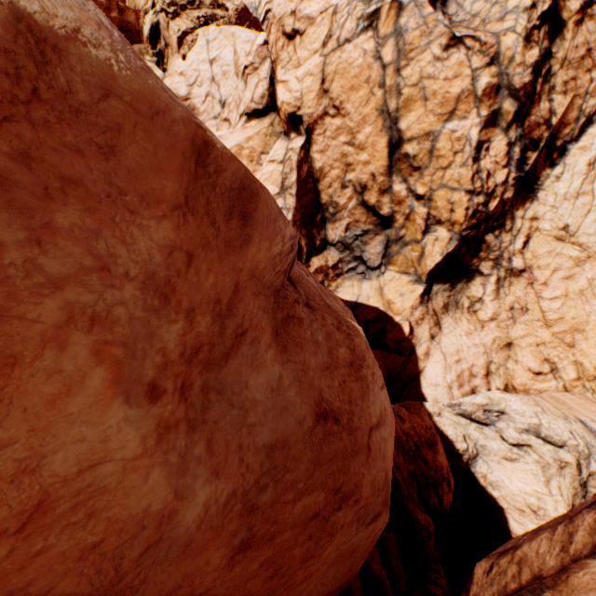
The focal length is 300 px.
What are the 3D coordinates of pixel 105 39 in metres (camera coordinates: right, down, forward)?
(-1.09, -1.46, 1.69)

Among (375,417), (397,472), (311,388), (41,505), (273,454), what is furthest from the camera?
(397,472)

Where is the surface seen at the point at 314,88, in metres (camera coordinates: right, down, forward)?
(0.99, -12.74, 18.16)

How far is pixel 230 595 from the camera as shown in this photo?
2.73 metres

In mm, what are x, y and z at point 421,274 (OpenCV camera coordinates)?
(7667, -1475, 18516)

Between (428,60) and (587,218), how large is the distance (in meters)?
12.3

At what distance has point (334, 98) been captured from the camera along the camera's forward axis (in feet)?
58.7

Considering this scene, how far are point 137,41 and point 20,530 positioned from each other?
208ft

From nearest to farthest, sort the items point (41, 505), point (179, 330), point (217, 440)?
point (41, 505) < point (179, 330) < point (217, 440)

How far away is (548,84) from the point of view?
49.5ft

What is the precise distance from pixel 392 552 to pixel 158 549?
12015mm

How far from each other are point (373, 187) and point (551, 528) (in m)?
17.2

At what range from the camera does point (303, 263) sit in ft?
64.6

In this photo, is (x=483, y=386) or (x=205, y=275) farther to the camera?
(x=483, y=386)

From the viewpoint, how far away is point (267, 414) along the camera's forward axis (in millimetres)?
3049

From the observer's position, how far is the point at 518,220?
1708 cm

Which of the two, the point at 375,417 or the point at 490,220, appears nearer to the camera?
the point at 375,417

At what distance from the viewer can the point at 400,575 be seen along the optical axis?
34.2 ft

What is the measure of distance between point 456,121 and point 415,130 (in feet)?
6.48

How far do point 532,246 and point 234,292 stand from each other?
2050 cm

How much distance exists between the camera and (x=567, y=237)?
17.1 metres

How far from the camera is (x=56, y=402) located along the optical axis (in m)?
1.29

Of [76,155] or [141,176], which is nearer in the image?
[76,155]
